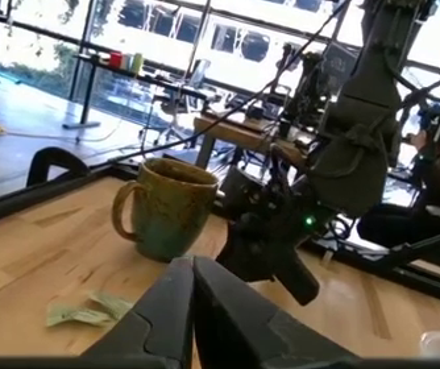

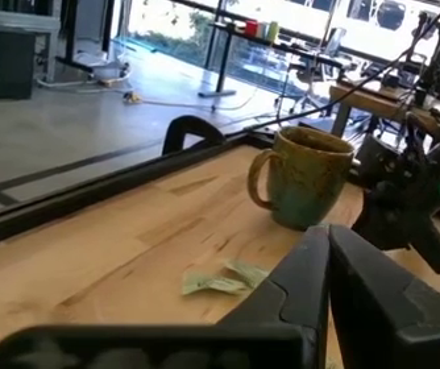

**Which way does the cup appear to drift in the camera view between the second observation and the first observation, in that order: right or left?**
left

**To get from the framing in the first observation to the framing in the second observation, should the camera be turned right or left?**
left

